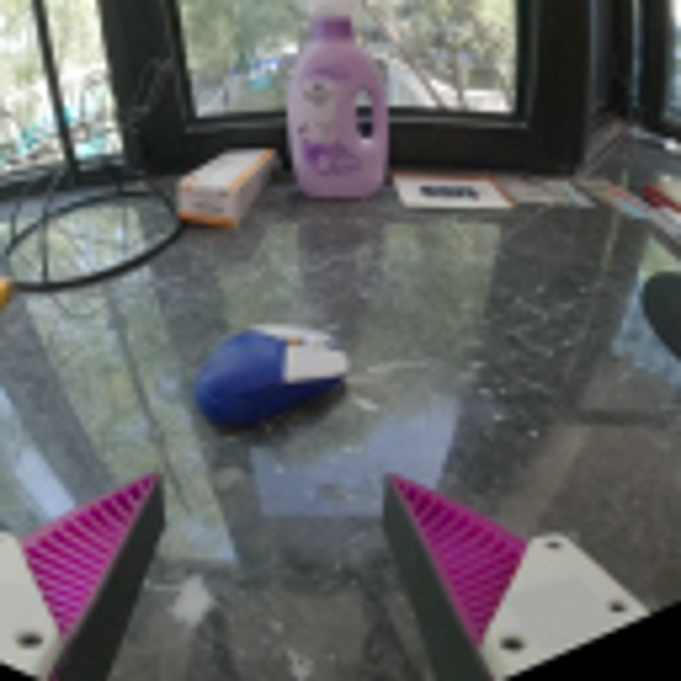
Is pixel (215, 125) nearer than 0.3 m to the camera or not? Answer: Nope.
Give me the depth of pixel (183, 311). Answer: 40.6 cm, roughly.
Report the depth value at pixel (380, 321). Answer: Looks like 39.4 cm.
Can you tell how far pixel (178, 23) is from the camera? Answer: That's 54.2 cm.
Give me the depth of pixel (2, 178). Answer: The camera is 65.8 cm from pixel (2, 178).
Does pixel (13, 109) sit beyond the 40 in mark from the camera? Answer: Nope.
